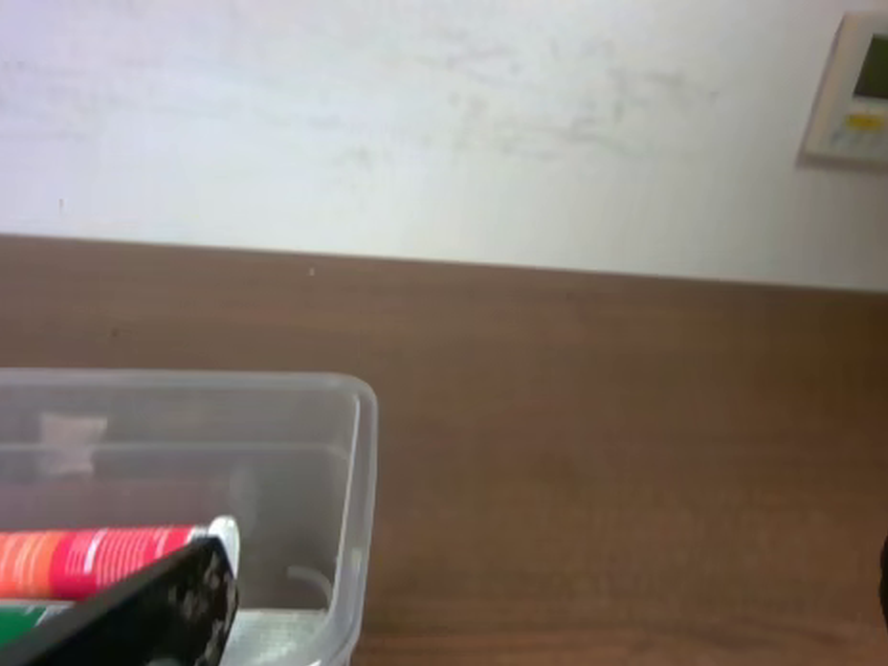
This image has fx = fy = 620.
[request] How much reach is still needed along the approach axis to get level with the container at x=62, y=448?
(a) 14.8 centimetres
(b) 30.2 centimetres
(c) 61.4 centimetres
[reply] (a) 14.8 centimetres
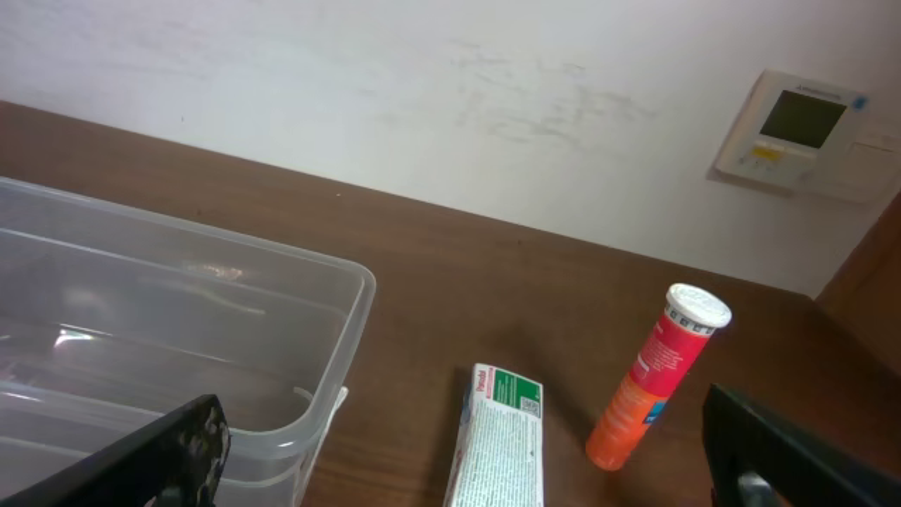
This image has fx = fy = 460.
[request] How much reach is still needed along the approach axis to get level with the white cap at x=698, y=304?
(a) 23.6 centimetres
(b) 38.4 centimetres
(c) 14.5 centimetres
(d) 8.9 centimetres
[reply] (c) 14.5 centimetres
